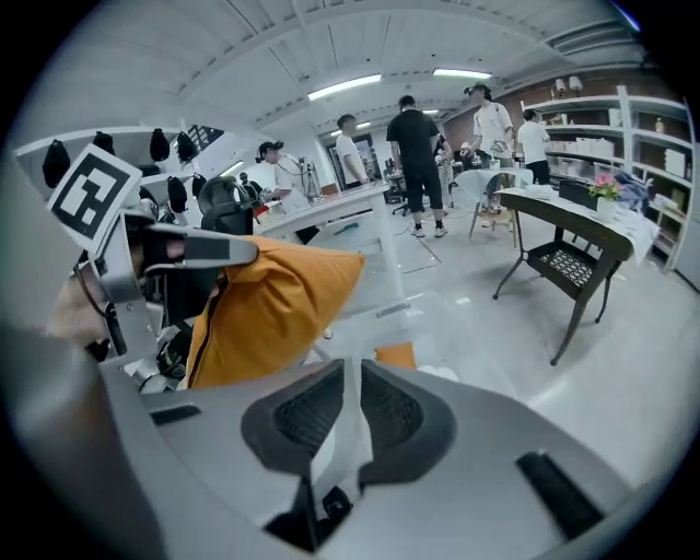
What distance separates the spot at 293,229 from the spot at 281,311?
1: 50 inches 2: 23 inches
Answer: 2
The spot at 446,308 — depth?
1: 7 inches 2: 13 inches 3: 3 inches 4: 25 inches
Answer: 4
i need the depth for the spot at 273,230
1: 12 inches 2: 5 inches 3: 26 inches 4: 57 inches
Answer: 3
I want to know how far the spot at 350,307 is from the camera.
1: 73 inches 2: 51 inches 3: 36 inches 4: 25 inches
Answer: 2
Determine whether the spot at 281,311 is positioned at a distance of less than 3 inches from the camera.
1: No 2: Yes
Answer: 1
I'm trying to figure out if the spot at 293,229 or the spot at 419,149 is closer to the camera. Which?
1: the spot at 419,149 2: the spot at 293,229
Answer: 2
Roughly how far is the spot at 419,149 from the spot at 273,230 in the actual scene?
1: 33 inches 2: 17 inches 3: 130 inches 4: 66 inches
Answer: 4
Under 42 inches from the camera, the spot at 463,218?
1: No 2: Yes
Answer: 1
